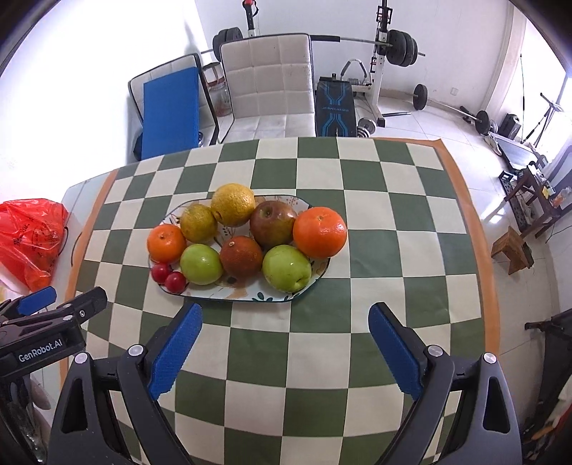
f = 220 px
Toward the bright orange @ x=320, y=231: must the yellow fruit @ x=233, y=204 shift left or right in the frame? Right.
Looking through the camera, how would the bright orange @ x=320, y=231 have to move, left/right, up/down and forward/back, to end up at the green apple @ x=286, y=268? 3.7cm left, 4.0cm down and 0.5cm forward.
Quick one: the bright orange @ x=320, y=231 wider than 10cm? Nope.
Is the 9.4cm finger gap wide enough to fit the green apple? Yep.
